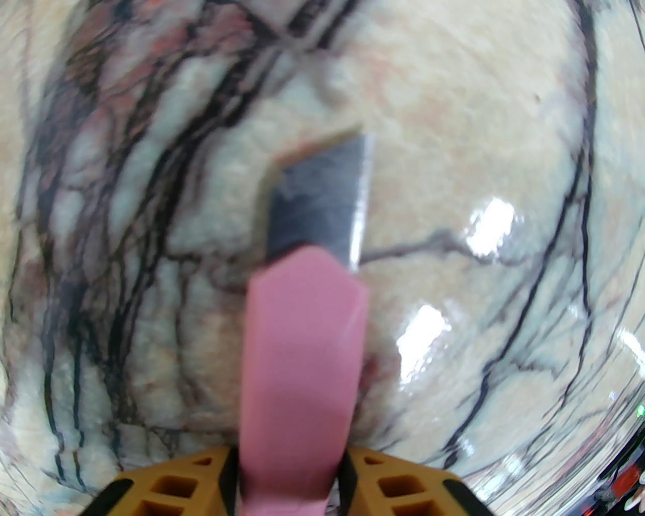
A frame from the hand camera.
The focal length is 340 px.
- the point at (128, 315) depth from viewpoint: 7.2 cm
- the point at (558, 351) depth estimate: 8.4 cm
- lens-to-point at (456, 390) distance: 8.5 cm
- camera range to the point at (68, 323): 7.3 cm
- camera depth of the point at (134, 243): 6.6 cm
